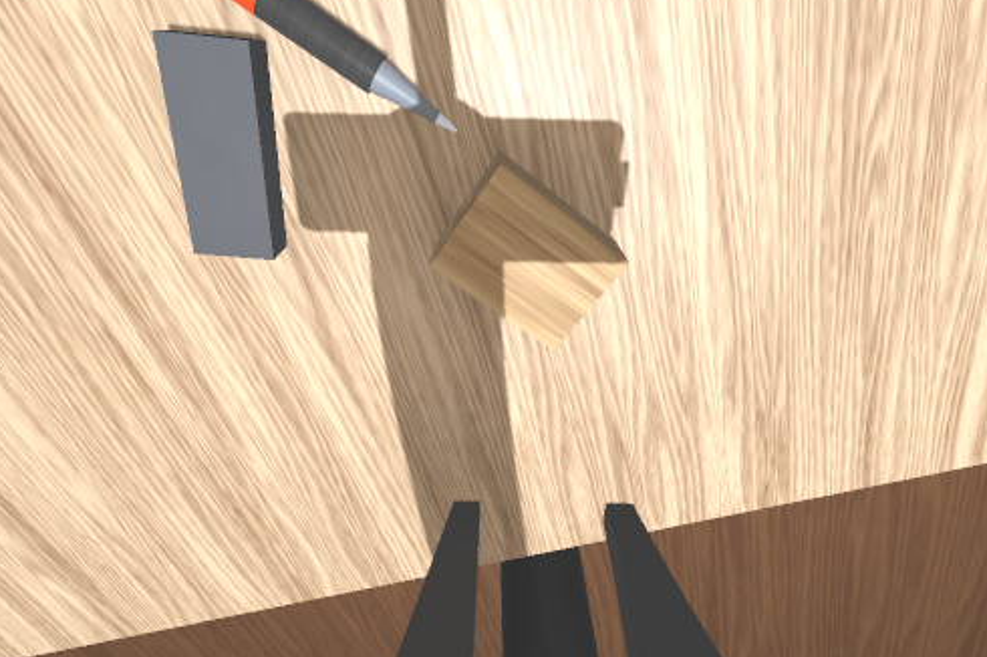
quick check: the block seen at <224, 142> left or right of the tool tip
Left
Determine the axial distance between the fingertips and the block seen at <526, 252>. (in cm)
16.7 centimetres
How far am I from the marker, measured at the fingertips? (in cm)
22.2 centimetres
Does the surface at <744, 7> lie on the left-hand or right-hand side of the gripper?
Right
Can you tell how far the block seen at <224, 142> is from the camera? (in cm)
24.0 centimetres
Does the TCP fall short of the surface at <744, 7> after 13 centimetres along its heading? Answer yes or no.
Yes
